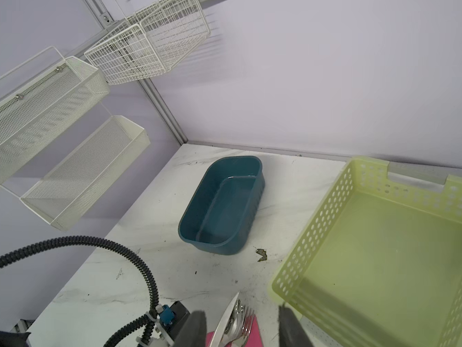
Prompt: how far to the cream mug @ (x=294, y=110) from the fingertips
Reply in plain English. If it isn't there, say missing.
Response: missing

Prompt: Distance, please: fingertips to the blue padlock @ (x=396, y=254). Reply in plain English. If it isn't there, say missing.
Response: missing

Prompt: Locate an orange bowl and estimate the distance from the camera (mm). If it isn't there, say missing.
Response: missing

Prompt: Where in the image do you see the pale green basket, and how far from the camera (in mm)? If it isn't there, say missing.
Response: (x=323, y=231), 432 mm

